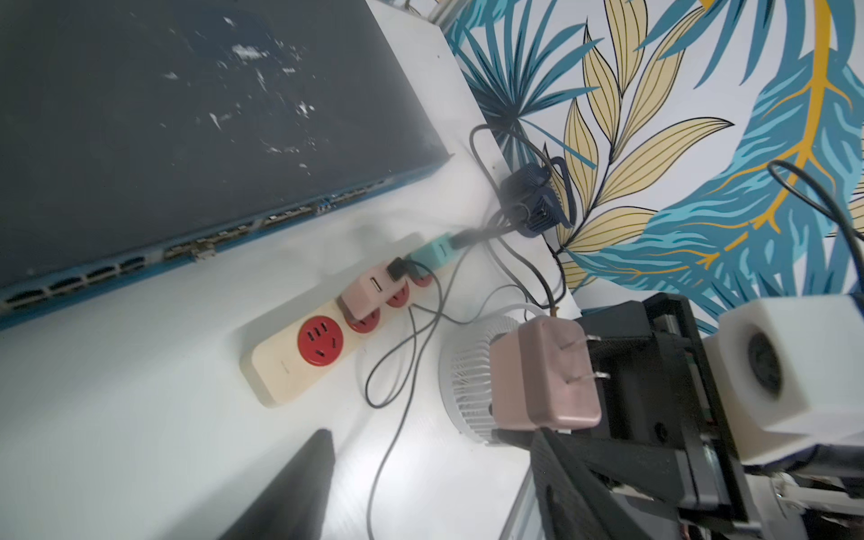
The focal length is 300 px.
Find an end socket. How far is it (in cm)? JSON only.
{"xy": [320, 346], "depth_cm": 23.7}
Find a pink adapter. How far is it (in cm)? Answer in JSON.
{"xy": [369, 297], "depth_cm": 22.8}
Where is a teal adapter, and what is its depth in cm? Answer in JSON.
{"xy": [434, 249], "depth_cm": 29.3}
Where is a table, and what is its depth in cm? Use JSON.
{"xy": [117, 420], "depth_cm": 17.5}
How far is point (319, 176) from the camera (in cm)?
27.4
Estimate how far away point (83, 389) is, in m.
0.17
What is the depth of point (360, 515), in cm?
24.4
